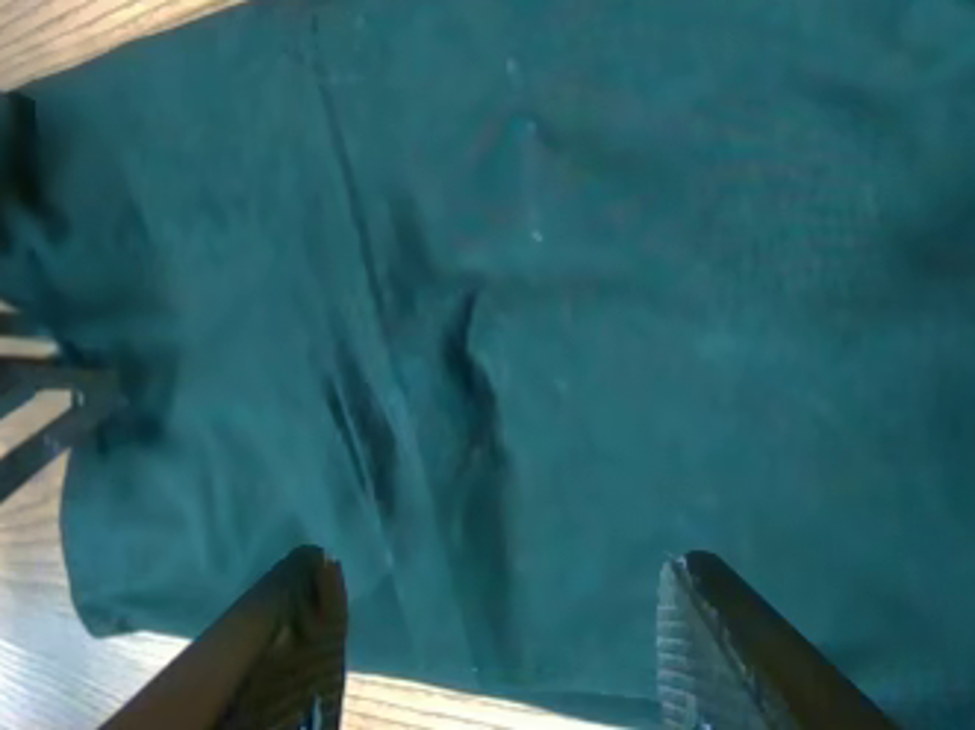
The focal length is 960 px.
How far should the hand move laterally to line up with the fabric at pixel <581, 242> in cm? Reply in plain English.

Approximately 2.1 cm right.

Distance the end effector must still advance to draw even with the fabric at pixel <581, 242> in cm? Reply in plain English.

Close to 16.0 cm.

